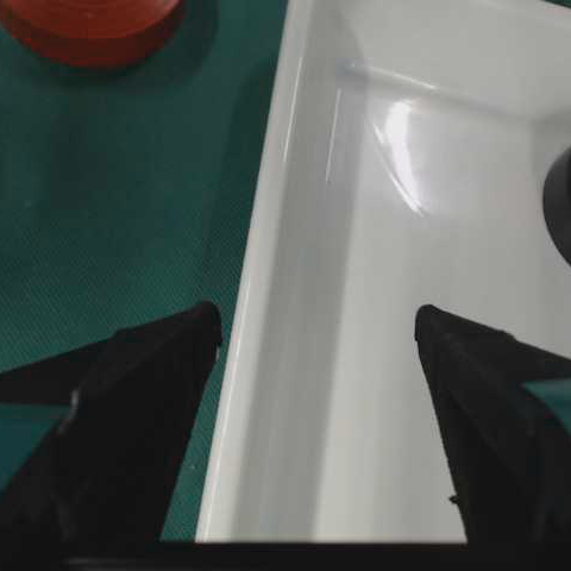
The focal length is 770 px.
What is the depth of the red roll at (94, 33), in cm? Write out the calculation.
Real span ≈ 5.7 cm
Opposite edges: (11, 33), (171, 33)
Apparent span = 171 - 11 = 160 px
Distance from the camera = focal length * real span / apparent span = 770 * 5.7 / 160 = 27.4 cm
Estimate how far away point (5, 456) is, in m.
0.079
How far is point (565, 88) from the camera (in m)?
0.319
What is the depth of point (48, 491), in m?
0.085
